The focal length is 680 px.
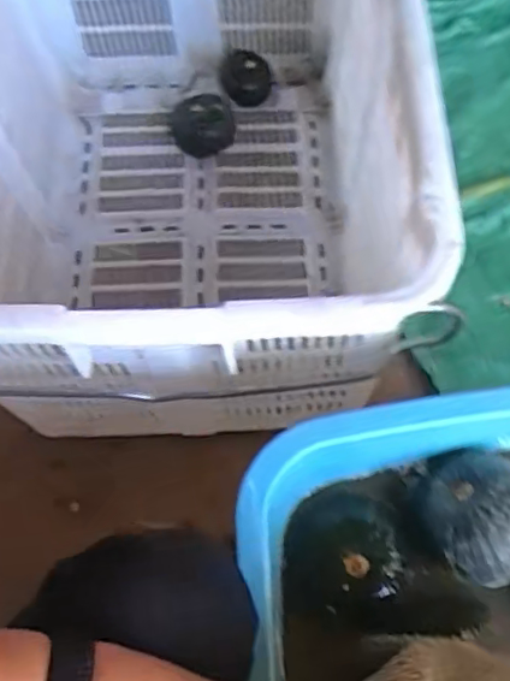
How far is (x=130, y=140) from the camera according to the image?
0.96 m

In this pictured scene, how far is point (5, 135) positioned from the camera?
78.0cm

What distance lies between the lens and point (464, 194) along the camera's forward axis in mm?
937

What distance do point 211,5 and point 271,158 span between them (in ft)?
0.68

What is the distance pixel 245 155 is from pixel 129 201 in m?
0.17

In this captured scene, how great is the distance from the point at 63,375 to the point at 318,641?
0.31 m

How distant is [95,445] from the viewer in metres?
0.80

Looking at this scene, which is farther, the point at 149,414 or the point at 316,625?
the point at 149,414

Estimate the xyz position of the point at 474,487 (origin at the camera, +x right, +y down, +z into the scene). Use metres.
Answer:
(0.165, 0.112, 0.494)

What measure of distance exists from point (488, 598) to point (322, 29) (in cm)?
78.1

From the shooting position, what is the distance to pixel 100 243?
0.90m

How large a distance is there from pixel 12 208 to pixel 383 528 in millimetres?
554

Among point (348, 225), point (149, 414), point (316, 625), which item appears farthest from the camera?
point (348, 225)

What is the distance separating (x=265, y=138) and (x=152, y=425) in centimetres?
42.5

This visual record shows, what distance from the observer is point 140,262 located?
2.918 feet

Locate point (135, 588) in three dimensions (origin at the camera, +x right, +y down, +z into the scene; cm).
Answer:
(-6.7, 14.1, 38.0)

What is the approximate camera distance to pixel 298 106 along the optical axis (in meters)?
1.01

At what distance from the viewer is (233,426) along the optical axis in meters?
0.78

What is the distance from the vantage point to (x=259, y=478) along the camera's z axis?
0.47 meters

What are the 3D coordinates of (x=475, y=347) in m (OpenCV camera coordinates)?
(0.272, 0.011, 0.824)

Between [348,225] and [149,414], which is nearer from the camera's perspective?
[149,414]

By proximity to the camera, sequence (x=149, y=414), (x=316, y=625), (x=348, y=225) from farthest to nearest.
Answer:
1. (x=348, y=225)
2. (x=149, y=414)
3. (x=316, y=625)
